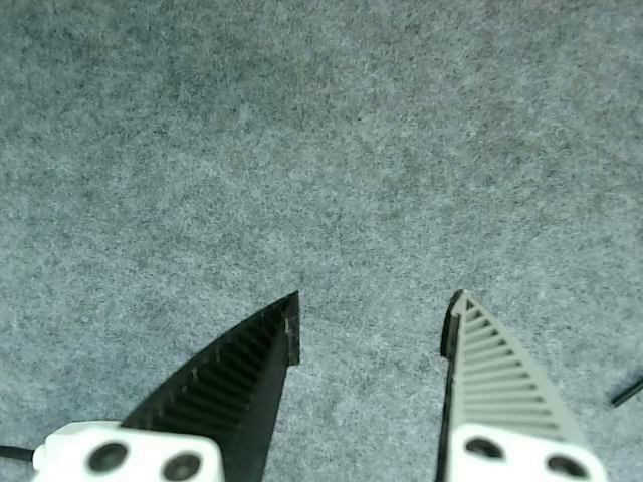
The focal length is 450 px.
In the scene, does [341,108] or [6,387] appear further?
[6,387]

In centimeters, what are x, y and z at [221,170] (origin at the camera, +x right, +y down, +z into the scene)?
(-4.5, -3.2, 20.5)

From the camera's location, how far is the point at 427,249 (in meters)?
0.20

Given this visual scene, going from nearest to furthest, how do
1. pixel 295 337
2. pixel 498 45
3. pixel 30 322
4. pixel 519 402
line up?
pixel 519 402 → pixel 295 337 → pixel 498 45 → pixel 30 322

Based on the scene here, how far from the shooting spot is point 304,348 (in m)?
0.21

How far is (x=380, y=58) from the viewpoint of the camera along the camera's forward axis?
0.644ft

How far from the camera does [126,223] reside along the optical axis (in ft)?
0.69

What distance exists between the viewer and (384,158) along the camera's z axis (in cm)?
20.1

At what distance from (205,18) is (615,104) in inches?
7.09

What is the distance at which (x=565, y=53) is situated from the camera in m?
0.19

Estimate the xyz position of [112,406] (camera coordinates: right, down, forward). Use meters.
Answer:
(-0.102, 0.080, 0.222)

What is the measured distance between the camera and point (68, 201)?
0.692ft

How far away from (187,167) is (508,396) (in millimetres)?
165

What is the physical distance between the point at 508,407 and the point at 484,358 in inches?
0.61

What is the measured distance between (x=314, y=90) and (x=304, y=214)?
54mm

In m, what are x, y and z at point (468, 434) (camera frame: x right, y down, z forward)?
(0.025, 0.033, 0.077)

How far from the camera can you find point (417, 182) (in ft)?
0.66

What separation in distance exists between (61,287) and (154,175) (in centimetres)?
7.1

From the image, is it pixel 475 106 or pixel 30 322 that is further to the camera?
pixel 30 322

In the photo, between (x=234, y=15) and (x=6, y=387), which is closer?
(x=234, y=15)

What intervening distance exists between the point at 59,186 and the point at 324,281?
13.0 centimetres

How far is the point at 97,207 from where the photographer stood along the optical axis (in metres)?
0.21

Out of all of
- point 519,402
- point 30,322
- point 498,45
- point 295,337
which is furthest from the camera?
point 30,322
